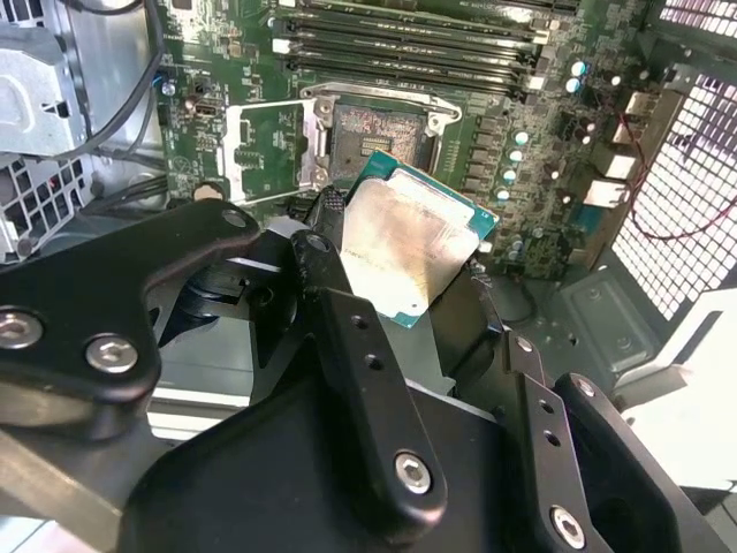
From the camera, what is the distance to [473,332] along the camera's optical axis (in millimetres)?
128

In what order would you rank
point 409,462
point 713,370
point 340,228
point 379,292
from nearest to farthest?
1. point 409,462
2. point 340,228
3. point 379,292
4. point 713,370

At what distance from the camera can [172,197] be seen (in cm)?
33.0

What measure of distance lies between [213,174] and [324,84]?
0.101 m

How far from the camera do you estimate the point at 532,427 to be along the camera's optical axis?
8.3cm

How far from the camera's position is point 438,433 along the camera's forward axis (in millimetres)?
79

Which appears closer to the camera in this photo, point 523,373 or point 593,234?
point 523,373

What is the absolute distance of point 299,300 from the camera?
9.7 centimetres

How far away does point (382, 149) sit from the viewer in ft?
0.987

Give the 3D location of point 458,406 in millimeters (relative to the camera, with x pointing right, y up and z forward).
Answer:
(18, -26, 90)

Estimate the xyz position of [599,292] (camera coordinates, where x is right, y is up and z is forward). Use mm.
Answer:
(147, -11, 287)

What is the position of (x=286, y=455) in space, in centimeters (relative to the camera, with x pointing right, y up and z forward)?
(-1.1, -2.5, 6.4)

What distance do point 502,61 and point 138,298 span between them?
0.868ft

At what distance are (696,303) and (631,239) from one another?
8.3 cm

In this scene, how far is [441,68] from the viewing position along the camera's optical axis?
0.274 meters

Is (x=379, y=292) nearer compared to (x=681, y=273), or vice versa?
(x=379, y=292)

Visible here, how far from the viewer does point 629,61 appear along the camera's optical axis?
0.269m

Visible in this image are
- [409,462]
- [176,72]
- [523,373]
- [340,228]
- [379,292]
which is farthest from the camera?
[176,72]

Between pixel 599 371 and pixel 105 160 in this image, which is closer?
pixel 599 371

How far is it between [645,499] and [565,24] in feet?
0.861

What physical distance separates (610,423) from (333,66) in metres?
0.247

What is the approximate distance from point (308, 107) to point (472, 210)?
179mm

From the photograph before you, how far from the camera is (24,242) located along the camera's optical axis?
10.74 inches
